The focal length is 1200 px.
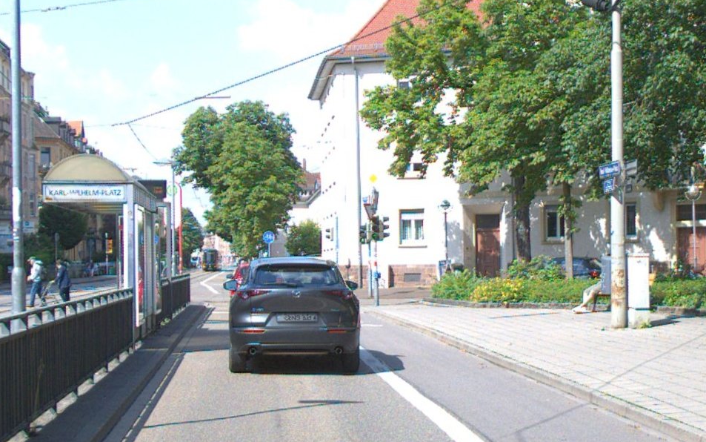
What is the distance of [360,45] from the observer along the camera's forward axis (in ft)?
185

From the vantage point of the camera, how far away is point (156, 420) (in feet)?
38.1

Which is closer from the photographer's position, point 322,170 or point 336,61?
point 336,61

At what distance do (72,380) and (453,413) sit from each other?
12.6 feet

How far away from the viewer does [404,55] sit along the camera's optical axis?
46.8m

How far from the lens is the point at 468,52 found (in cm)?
4671

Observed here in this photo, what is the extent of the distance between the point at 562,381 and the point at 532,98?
2069 centimetres

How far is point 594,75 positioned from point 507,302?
6231 millimetres

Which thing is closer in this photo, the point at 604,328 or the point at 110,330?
the point at 110,330

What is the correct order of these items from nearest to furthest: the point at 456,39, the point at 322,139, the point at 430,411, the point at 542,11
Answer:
1. the point at 430,411
2. the point at 542,11
3. the point at 456,39
4. the point at 322,139

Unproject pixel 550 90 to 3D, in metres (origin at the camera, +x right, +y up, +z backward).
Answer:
(5.72, 3.58, -34.55)

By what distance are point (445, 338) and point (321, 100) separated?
4318 centimetres

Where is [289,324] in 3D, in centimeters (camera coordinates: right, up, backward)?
(-83, -129, -1557)

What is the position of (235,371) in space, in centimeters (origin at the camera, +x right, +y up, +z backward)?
(-155, -191, -1594)

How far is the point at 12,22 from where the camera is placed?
33.3 ft

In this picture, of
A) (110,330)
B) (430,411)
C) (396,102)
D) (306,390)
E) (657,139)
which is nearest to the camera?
(430,411)

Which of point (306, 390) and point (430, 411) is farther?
point (306, 390)

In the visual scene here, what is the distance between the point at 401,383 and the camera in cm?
1487

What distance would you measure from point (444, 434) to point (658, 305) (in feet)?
54.7

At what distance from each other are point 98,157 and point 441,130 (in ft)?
95.2

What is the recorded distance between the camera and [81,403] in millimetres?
12055

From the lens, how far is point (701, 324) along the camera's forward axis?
21.8 m

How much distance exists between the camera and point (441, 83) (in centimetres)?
4830
